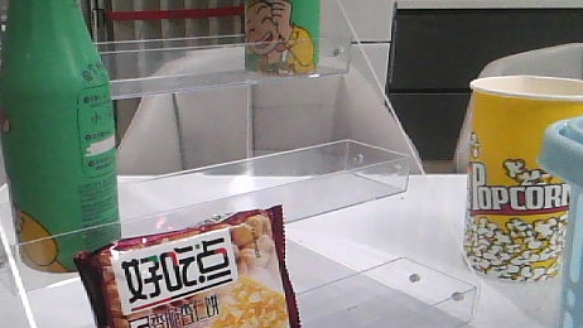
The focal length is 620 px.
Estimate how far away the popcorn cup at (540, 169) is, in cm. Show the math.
True span ≈ 19.6 cm
Opposite edges: (536, 280), (545, 77)
Span in pixels = √((545 − 536)² + (280 − 77)²) = 203 px
Depth = focal length × true span / span in pixels = 620 × 19.6 / 203 = 59.9 cm
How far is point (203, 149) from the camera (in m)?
1.041
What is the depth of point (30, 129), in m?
0.350
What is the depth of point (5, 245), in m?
0.343
